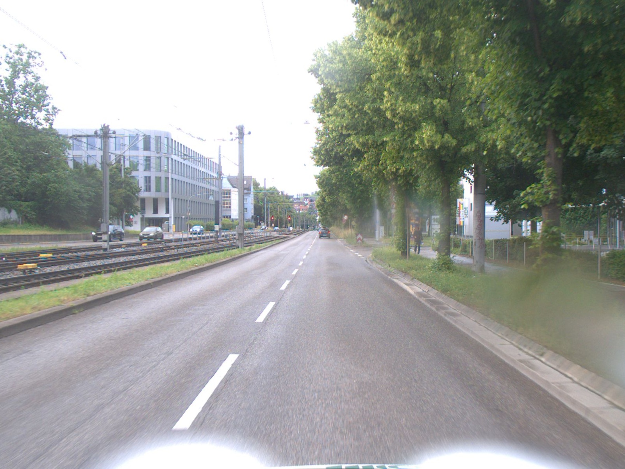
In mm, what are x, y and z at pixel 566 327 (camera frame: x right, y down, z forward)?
(3374, 1171, 8215)

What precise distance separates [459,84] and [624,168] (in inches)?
225

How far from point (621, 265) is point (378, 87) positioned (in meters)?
8.89

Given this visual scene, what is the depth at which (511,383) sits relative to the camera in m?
6.47

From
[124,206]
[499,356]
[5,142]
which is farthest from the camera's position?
[124,206]

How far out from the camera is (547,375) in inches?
251

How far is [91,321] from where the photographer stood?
35.0 ft

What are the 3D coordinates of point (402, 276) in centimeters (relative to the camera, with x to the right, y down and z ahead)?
(296, 130, 2059)

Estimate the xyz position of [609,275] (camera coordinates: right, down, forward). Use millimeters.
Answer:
(9343, 1233, 19442)

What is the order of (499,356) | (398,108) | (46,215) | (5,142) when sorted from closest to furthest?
1. (499,356)
2. (398,108)
3. (5,142)
4. (46,215)

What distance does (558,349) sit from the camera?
7170mm

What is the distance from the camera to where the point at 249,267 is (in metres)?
25.2

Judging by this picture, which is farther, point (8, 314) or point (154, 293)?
point (154, 293)

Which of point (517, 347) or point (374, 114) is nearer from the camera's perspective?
point (517, 347)

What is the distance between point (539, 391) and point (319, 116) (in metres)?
24.3

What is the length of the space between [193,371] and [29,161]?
68508 millimetres

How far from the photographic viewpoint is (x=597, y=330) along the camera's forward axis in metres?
7.27

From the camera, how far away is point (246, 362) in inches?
295

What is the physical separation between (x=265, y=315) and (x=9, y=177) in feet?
185

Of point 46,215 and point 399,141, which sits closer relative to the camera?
point 399,141

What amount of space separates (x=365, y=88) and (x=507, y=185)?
502 inches

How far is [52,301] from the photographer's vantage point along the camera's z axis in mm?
11700

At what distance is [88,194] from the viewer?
6926cm
